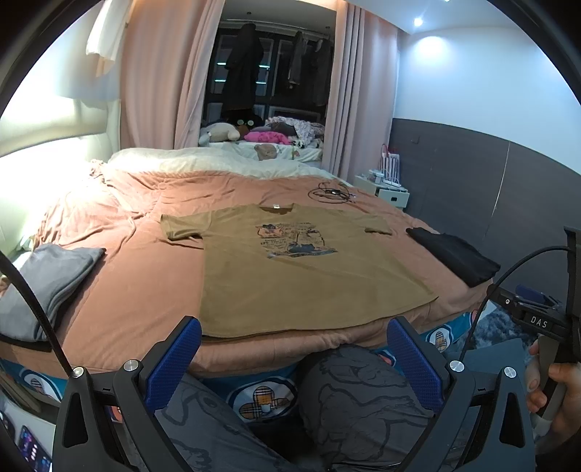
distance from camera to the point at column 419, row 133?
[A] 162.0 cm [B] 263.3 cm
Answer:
[A] 162.0 cm
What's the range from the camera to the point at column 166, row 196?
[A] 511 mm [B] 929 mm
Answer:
[B] 929 mm
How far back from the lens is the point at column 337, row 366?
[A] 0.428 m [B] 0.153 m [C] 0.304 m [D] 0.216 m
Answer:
[C] 0.304 m
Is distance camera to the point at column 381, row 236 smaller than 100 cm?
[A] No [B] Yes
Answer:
[B] Yes
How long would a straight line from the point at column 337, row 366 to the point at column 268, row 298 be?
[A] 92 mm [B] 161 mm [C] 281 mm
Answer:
[B] 161 mm
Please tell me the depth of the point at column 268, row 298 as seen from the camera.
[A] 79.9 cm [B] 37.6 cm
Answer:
[B] 37.6 cm
